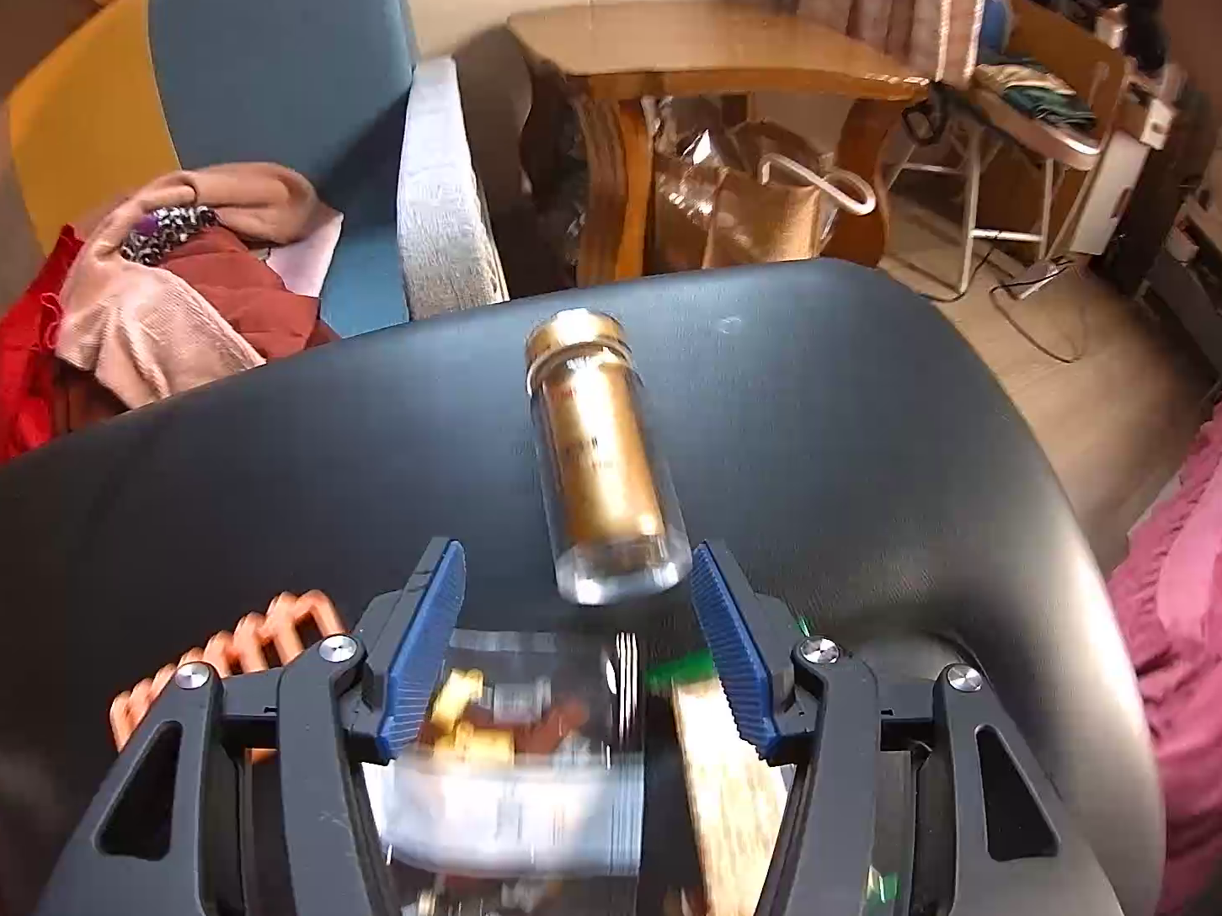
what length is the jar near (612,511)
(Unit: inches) 4.5
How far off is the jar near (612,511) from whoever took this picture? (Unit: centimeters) 16.4
